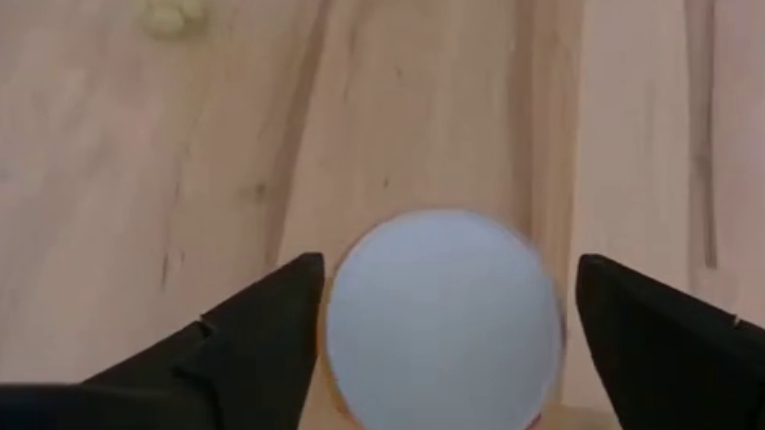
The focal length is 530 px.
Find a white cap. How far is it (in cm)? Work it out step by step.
Pixel: (441, 310)
Endpoints: (326, 335), (561, 335)
Size in the image = 561 - 326 = 235 px
Real size ≈ 4.3 cm
Distance from the camera = focal length * real size / size in the image = 530 * 4.3 / 235 = 9.7 cm
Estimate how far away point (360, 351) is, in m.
0.092
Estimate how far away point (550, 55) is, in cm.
19.6
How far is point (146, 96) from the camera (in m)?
0.169
